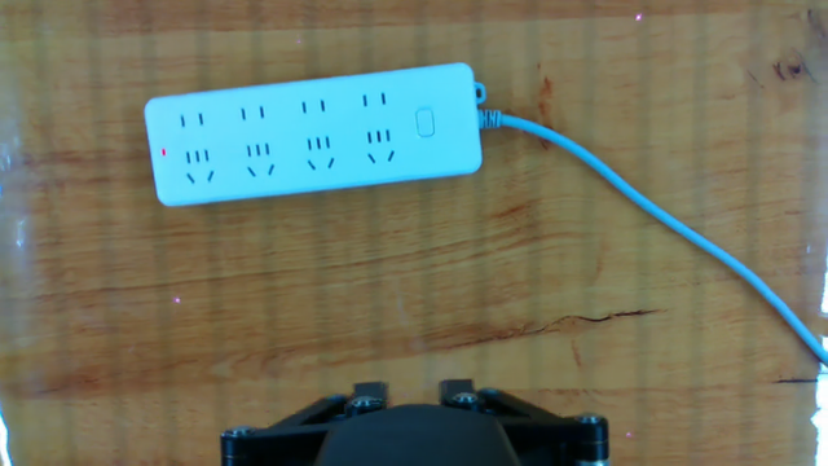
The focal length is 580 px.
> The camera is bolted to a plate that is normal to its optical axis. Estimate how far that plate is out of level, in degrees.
4 deg
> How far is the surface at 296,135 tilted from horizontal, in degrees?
1 deg
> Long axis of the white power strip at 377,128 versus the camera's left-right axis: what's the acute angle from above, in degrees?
6 deg
